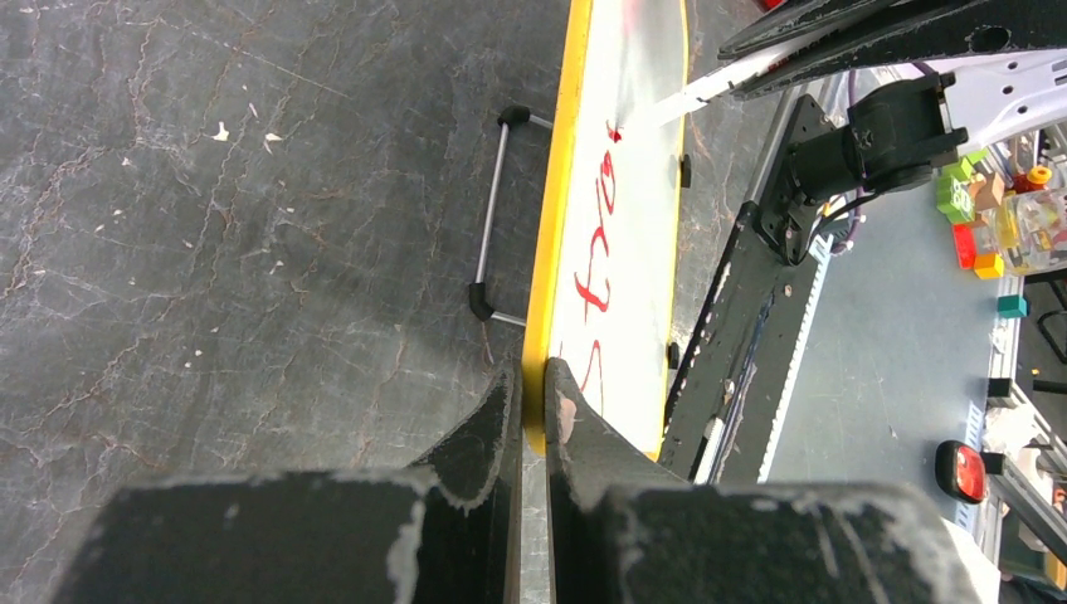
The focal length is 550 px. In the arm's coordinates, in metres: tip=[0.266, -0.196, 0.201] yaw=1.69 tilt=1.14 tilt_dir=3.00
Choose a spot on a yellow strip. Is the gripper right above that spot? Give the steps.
Yellow strip: at (571, 74)
Going straight down, the gripper lands at: (374, 393)
Offset right in the image ≈ 0.008 m
Offset up in the image ≈ 0.088 m
Image right, in the arm's axes = (cos(yaw), sin(yaw)) = (cos(1.69), sin(1.69)) = (-0.119, 0.993)
Image up, in the arm's axes = (-sin(yaw), cos(yaw)) = (-0.993, -0.119)
Move = offset right * image right + offset up * image up = 0.008 * (-0.119, 0.993) + 0.088 * (-0.993, -0.119) = (-0.088, -0.003) m
Target = tip + move = (0.266, -0.196) + (-0.088, -0.003) = (0.178, -0.199) m
Distance to move = sqrt((-0.088)^2 + (-0.003)^2) = 0.088 m
Lined up (within 0.02 m)? 0.088 >= 0.02, so no
